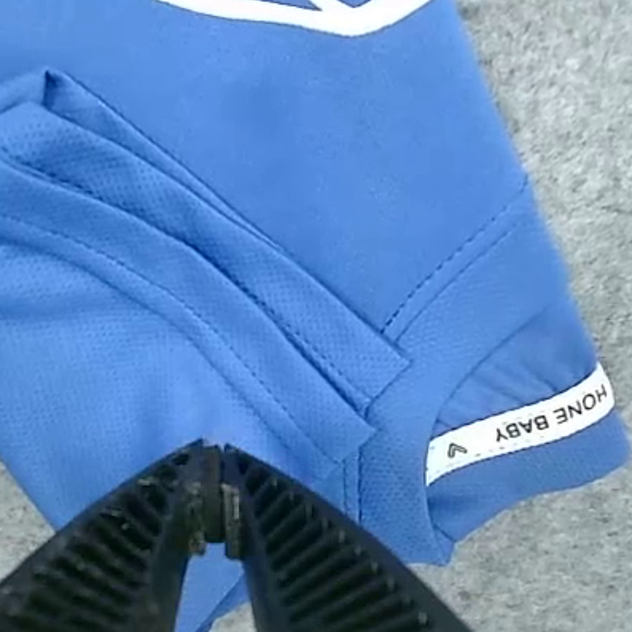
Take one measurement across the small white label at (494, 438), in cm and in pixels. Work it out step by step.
True size ≈ 4.8 cm
Edge pixels: (426, 469), (611, 388)
Size in the image = √((611 − 426)² + (469 − 388)²) = 202 px
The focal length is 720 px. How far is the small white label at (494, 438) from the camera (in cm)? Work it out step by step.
Distance = focal length × true size ÷ size in the image = 720 × 4.8 ÷ 202 = 17.1 cm
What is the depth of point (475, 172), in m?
0.156
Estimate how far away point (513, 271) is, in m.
0.163
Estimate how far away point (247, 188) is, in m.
0.159
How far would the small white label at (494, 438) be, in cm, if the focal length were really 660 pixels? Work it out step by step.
Distance = focal length × true size ÷ size in the image = 660 × 4.8 ÷ 202 = 15.7 cm
